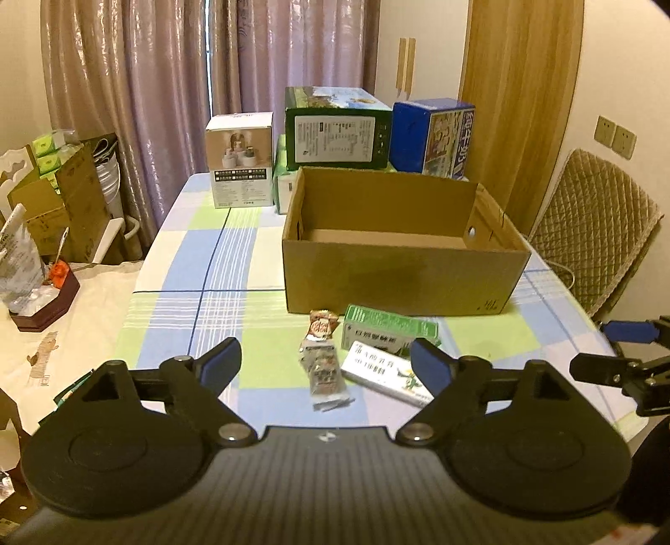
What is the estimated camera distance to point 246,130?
0.555m

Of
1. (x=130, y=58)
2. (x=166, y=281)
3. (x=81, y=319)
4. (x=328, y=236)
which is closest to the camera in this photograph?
(x=166, y=281)

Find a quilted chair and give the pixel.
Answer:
[595, 227]

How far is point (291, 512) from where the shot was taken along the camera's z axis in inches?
1.53

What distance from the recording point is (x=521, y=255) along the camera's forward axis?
1.206 feet

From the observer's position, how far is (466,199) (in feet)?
1.794

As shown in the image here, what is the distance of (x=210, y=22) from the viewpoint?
3.464 feet

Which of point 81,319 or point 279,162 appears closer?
point 279,162

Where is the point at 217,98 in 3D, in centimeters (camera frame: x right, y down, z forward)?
(-53.6, -82.0, 130.9)

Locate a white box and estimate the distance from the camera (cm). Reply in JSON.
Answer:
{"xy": [240, 162], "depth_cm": 59.6}

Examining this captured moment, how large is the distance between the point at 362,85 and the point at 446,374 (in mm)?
1650

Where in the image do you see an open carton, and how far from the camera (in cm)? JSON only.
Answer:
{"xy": [402, 273], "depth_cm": 38.9}

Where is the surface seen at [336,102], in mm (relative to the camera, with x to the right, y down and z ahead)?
(18, -325, 560)

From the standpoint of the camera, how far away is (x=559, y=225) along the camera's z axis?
2.865 ft

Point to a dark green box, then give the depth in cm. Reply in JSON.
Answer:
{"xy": [337, 132], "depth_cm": 55.4}

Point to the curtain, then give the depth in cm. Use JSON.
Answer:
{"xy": [176, 84], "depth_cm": 124.1}

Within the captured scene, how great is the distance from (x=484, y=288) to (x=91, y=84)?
6.363ft

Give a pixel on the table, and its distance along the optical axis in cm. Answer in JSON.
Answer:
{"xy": [201, 260], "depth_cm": 52.8}

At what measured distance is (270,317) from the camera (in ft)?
1.444

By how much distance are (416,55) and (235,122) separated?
78.5cm

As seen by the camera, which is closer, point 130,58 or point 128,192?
point 130,58

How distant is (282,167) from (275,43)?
3.538 feet

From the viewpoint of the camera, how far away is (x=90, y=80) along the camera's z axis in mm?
1088
